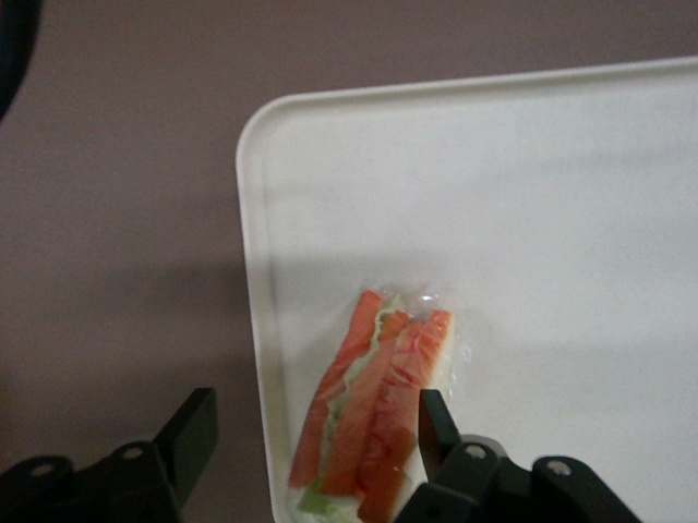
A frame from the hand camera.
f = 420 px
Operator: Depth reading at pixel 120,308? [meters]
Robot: Approximately 0.255 m.
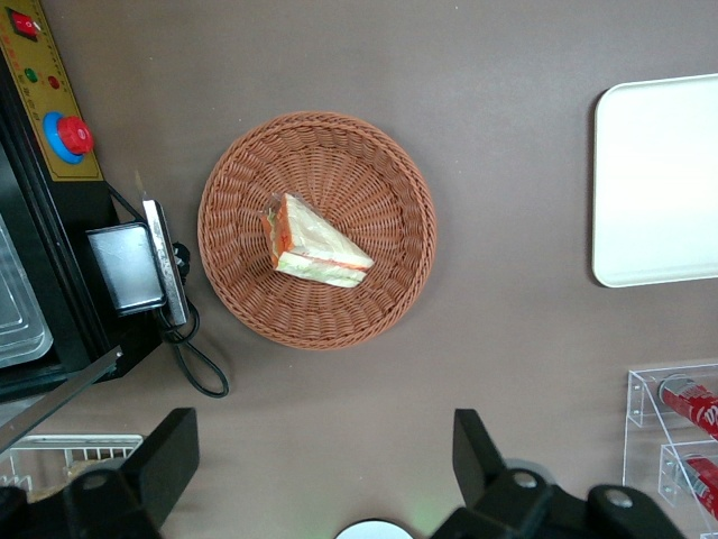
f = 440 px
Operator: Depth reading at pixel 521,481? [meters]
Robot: Approximately 0.102 m.
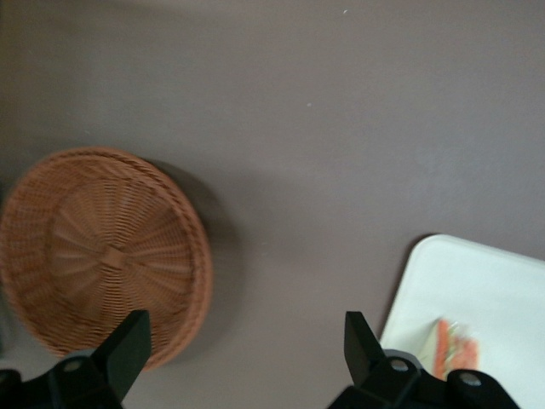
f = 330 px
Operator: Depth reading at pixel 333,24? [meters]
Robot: Approximately 0.387 m.
